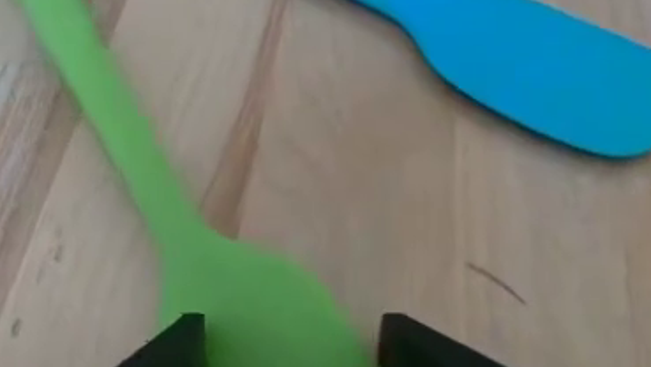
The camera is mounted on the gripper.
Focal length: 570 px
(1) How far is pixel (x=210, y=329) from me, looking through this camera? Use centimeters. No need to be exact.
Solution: It's 10 centimeters away.
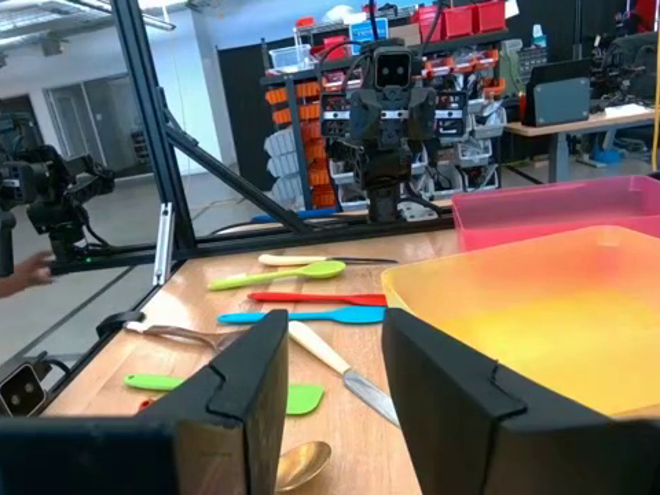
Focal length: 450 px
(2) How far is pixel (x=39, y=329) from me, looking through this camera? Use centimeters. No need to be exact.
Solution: It's 257 centimeters away.
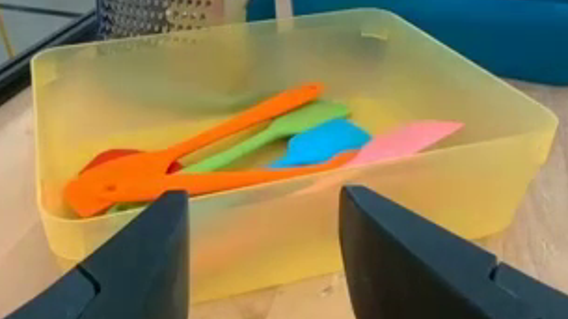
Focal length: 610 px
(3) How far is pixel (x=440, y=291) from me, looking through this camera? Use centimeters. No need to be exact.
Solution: It's 7 centimeters away.
